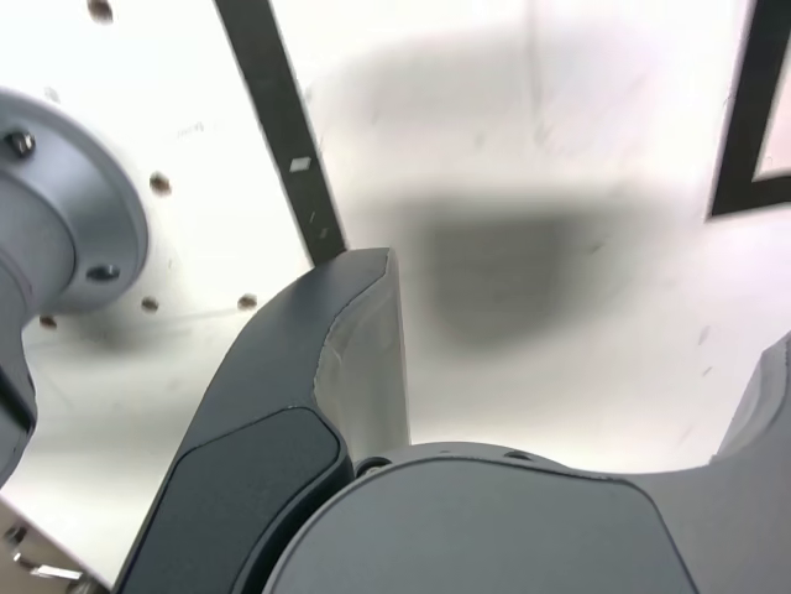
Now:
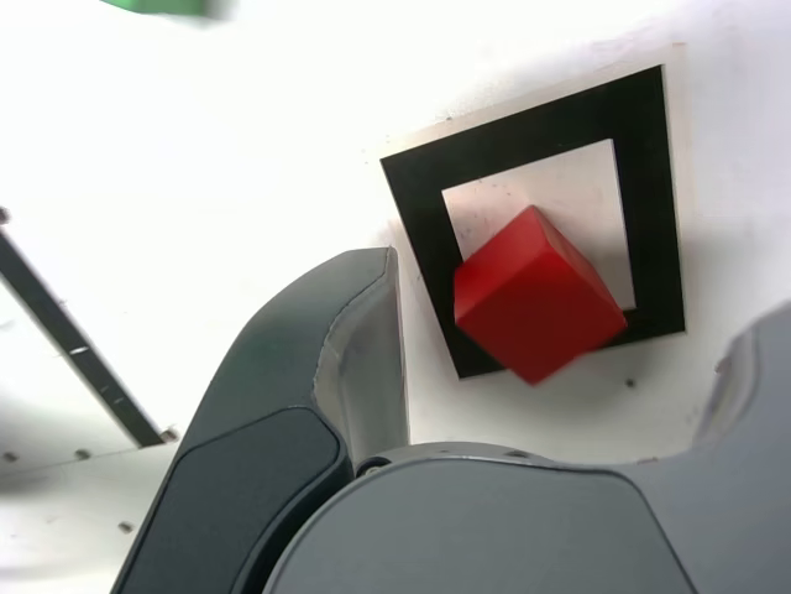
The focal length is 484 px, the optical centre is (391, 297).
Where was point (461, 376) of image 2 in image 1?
[711, 218]
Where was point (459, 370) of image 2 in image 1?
[712, 211]
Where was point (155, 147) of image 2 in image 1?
out of view
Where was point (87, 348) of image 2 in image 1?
[312, 162]
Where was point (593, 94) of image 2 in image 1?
out of view
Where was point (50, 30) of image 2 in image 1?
out of view
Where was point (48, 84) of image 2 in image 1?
out of view
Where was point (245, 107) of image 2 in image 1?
out of view
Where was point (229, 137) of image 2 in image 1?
out of view
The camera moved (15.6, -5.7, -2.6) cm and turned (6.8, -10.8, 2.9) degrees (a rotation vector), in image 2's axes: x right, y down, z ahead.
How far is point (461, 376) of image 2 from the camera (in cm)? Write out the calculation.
In image 1: (711, 218)
Lens distortion: small
Corrected for the turn = (711, 218) rotated by (-6.8, 10.8, -2.9) degrees = (852, 247)
Disparity in x = 852 - 461 = 391 px
Pixels from centre = 852 - 391 = 461 px
Depth = (focal length · move right - pixels from centre · move ahead) / disparity = (484 · 15.6 - 461 · (-2.6)) / 391 = (7550.4 - (-1198.6)) / 391 = 8749 / 391 = 22.4 cm
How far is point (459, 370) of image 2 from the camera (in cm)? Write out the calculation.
In image 1: (712, 211)
Lens distortion: small
Corrected for the turn = (712, 211) rotated by (-6.8, 10.8, -2.9) degrees = (852, 239)
Disparity in x = 852 - 459 = 393 px
Pixels from centre = 852 - 391 = 461 px
Depth = (focal length · move right - pixels from centre · move ahead) / disparity = (484 · 15.6 - 461 · (-2.6)) / 393 = (7550.4 - (-1198.6)) / 393 = 8749 / 393 = 22.3 cm
